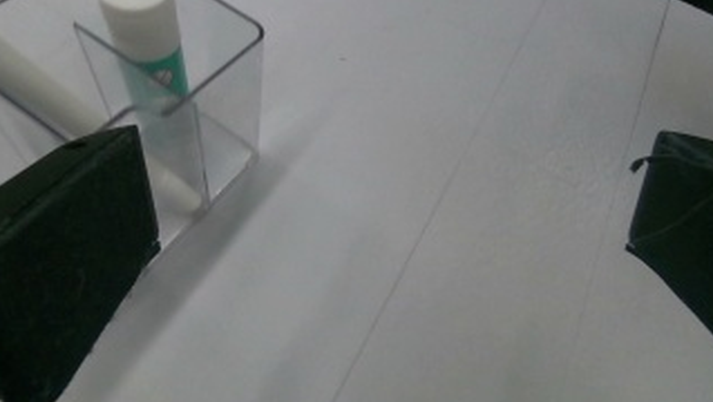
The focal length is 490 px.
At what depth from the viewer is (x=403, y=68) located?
0.314 meters

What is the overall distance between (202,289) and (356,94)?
0.479 ft

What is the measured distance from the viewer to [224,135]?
0.211 m

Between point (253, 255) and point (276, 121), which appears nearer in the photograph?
point (253, 255)

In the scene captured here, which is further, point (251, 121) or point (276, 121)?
point (276, 121)

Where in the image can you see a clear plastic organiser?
(179, 65)

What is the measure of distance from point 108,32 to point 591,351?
0.868ft

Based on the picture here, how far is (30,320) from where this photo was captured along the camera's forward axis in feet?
0.200

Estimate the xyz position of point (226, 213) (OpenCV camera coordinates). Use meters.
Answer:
(-0.065, 0.006, 0.244)

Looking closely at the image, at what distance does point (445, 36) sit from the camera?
337 millimetres

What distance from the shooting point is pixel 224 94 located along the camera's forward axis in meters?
0.188

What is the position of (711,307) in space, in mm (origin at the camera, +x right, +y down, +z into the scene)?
(53, 16, 71)

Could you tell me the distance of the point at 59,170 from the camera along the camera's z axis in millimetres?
69

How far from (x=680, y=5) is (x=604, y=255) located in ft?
0.902

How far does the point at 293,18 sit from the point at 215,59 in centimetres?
12.2

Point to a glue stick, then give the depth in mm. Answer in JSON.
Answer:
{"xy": [146, 27], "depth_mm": 174}

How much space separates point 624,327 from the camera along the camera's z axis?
0.827 ft

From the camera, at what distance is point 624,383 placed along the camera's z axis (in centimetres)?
23.7
